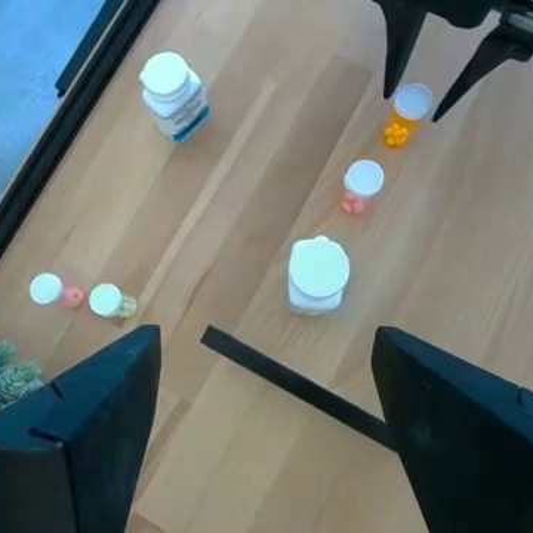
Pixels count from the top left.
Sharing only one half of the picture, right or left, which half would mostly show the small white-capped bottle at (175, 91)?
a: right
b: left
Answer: b
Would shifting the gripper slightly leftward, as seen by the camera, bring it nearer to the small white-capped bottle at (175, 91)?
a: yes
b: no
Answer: a
